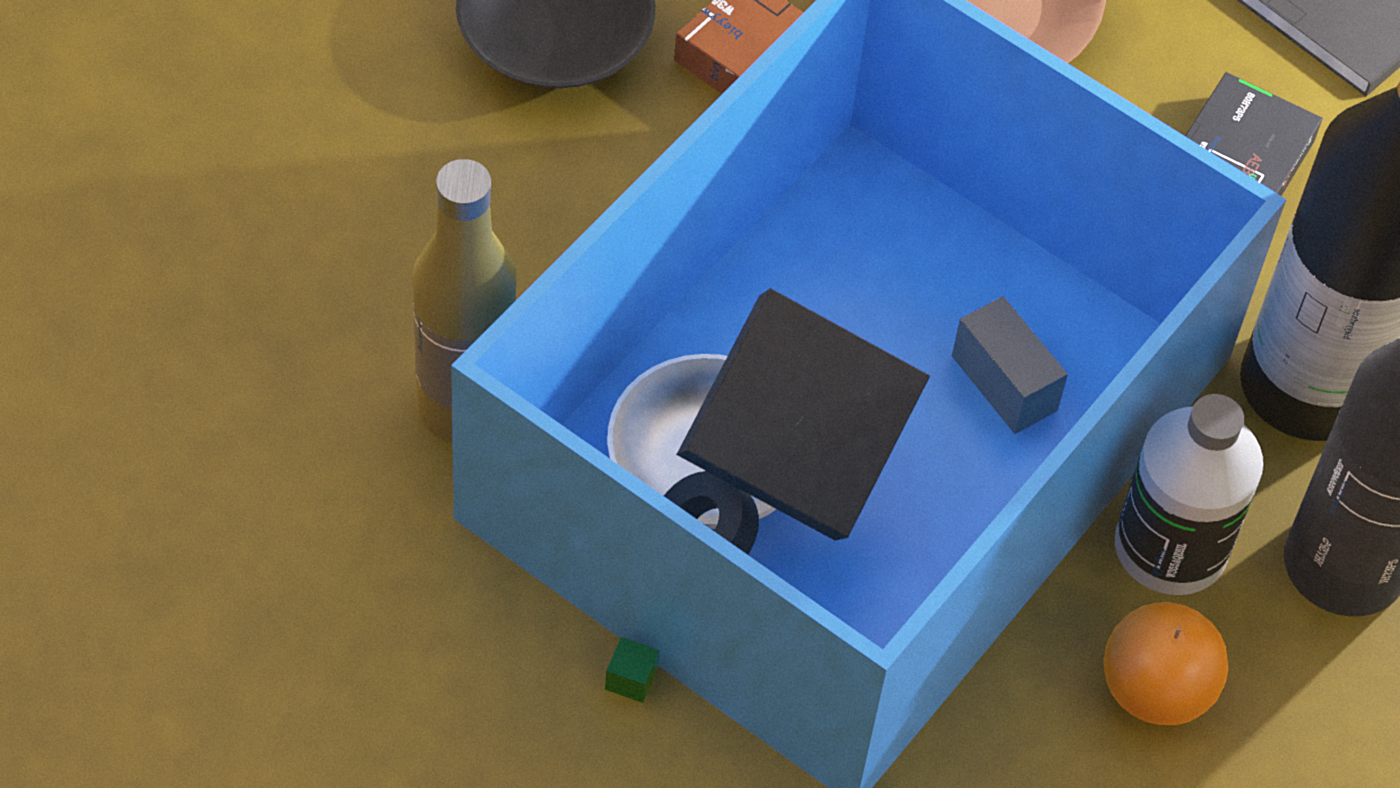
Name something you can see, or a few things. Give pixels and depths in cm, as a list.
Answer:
- box (1255, 131): 210.9 cm
- block (632, 669): 187.8 cm

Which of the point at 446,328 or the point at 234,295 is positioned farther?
the point at 234,295

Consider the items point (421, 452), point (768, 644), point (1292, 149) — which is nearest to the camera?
point (768, 644)

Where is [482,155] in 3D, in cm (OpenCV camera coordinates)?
(-14.0, -15.4, 209.8)

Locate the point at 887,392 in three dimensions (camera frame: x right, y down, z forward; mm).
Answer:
(108, -1, 1868)

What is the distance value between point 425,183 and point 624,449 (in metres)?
0.24

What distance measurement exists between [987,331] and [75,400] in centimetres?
55.8

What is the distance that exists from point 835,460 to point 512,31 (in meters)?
0.45

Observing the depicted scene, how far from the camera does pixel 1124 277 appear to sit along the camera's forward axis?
2.04 metres

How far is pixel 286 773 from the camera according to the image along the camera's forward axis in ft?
6.09

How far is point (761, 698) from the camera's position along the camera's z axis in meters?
1.85

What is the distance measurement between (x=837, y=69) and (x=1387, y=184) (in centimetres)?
38.5

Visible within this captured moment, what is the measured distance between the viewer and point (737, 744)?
1882 mm

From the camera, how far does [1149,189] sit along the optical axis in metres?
1.97

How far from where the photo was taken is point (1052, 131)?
1989 millimetres

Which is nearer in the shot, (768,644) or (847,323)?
(768,644)

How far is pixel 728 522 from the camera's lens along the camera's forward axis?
187.8cm

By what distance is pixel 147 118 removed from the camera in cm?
209.9
